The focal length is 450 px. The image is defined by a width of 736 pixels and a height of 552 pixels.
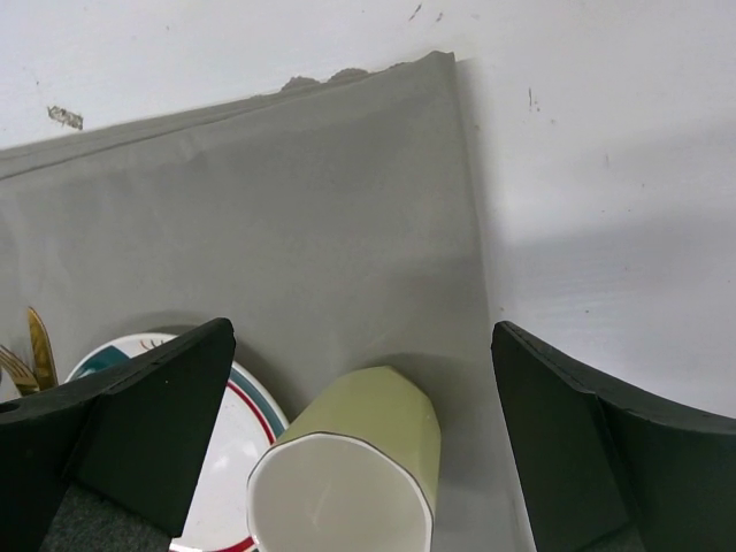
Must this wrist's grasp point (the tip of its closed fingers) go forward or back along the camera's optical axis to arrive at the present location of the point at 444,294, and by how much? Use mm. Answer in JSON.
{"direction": "forward", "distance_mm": 123}

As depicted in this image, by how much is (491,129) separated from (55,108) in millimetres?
307

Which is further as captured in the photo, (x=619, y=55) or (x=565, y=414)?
(x=619, y=55)

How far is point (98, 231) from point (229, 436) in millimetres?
173

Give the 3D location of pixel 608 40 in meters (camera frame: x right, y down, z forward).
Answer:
(0.126, -0.127, 0.244)

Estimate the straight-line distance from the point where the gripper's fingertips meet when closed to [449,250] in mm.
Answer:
131

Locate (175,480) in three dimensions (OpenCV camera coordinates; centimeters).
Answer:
(-5.0, 5.1, 11.0)

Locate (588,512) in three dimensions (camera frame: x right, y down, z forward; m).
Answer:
(0.037, 0.042, 0.079)

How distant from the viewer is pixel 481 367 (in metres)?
0.273

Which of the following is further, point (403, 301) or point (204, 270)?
point (204, 270)

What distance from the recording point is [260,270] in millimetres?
298

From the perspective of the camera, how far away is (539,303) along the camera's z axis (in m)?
0.271

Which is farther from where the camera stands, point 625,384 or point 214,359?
point 214,359

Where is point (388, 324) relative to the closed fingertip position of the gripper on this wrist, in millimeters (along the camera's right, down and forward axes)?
(12, 14, 135)

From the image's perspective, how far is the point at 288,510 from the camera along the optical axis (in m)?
0.199

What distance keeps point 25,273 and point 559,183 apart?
0.385 m

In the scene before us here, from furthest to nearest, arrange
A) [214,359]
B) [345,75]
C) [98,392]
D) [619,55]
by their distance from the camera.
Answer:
[345,75] > [619,55] > [214,359] > [98,392]

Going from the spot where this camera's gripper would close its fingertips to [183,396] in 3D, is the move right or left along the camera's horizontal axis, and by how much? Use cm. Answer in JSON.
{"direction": "left", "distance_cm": 4.4}

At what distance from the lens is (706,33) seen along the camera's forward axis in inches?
9.20

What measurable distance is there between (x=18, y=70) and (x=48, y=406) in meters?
0.362

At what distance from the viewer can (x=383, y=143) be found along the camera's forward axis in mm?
265

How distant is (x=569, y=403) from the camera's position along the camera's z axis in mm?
86

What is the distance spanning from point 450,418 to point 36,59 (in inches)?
14.98

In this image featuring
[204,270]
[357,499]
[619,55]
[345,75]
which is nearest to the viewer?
[357,499]

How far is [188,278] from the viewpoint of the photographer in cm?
31.1

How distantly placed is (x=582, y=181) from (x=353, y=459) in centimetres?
19.5

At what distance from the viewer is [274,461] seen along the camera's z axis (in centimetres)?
19.2
